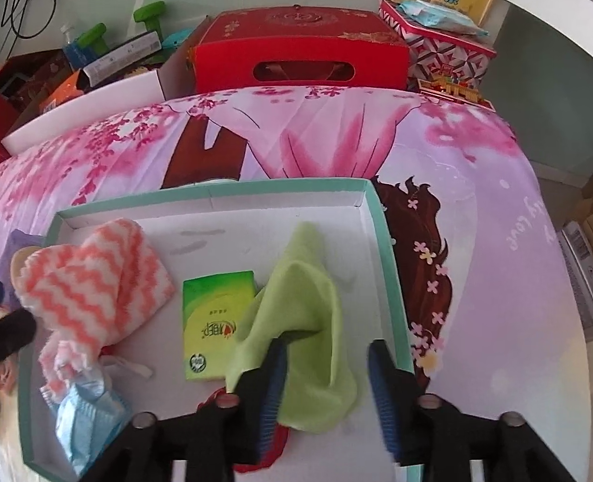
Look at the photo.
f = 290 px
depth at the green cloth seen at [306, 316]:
5.7 inches.
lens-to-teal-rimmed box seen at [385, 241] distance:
7.2 inches.
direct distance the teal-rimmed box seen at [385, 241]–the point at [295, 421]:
4.8 inches.
